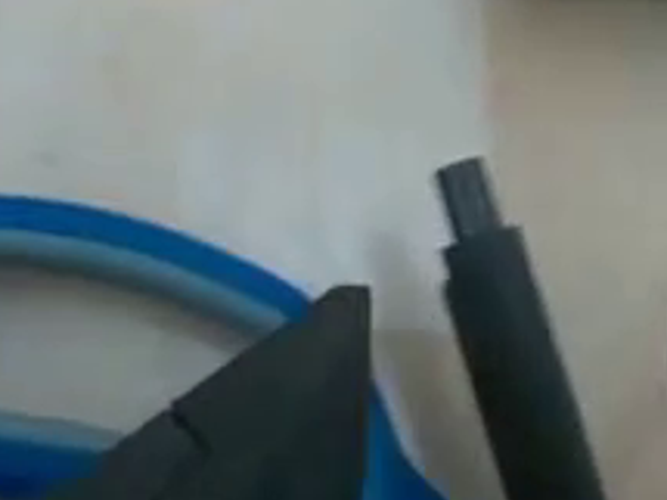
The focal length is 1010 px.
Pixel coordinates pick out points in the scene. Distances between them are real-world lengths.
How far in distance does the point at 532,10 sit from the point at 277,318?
0.212ft

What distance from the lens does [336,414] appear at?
0.283 feet

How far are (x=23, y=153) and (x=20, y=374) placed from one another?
27 millimetres

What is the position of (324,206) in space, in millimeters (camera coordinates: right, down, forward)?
(-1, -6, 137)

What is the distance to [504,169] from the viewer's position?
14.4cm

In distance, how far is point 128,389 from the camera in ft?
0.412

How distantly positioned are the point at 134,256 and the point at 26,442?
0.079 feet

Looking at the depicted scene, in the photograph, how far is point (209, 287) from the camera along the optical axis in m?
0.125

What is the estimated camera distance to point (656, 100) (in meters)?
0.153

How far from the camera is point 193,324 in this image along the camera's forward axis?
12.9 cm

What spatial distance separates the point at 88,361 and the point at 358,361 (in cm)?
4.5

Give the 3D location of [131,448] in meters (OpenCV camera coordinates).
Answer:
(-0.013, 0.013, 0.072)

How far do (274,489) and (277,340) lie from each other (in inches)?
0.97

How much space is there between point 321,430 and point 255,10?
0.078 meters

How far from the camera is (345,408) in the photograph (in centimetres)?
8.9

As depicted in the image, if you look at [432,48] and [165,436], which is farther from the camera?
[432,48]

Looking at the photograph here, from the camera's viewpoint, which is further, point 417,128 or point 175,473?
point 417,128

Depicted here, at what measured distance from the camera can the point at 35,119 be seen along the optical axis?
13.1cm

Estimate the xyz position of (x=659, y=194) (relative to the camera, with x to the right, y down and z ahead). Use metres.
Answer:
(0.050, -0.008, 0.149)

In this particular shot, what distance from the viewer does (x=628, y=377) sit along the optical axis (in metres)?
0.140
